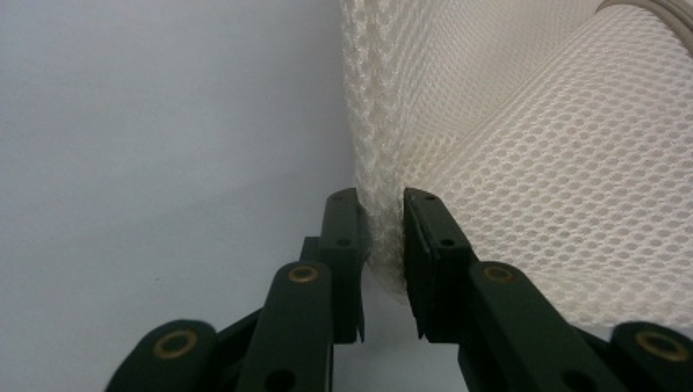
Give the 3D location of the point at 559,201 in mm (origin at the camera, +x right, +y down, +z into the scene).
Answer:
(88, 2, 146)

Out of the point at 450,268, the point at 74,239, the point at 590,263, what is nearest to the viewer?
the point at 450,268

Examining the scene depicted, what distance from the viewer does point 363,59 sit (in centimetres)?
9.0

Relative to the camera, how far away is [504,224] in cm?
14.2

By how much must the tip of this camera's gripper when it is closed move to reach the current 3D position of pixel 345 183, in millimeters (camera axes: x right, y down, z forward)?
(-10, -12, 29)

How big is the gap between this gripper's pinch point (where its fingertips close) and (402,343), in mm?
49

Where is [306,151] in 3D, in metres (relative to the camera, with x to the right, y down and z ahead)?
(-0.016, -0.018, 0.142)

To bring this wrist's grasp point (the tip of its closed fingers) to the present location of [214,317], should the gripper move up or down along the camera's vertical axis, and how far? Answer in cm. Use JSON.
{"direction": "down", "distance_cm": 3.2}

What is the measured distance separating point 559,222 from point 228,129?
137mm

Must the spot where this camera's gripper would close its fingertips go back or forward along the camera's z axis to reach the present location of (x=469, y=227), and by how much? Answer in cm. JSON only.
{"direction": "forward", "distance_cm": 2.8}

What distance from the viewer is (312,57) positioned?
0.520ft

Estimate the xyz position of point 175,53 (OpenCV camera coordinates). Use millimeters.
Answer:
(-68, -57, 141)

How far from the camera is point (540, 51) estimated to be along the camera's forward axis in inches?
7.36

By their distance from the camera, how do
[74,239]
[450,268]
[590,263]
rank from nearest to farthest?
1. [450,268]
2. [74,239]
3. [590,263]

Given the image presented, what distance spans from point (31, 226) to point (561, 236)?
186 mm

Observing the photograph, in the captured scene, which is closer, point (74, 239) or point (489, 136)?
point (74, 239)

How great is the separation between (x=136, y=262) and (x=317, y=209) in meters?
0.063

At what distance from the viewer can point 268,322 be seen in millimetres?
59

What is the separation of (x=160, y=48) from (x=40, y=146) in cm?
5.6

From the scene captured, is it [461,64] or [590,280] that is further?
[461,64]

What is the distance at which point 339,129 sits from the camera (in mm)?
150

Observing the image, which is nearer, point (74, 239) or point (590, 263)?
point (74, 239)

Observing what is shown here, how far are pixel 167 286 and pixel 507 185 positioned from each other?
134 mm

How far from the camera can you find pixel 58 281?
4.15 inches

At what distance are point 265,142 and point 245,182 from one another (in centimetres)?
1.8

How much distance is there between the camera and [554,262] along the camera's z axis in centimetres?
13.8

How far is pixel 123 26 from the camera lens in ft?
0.455
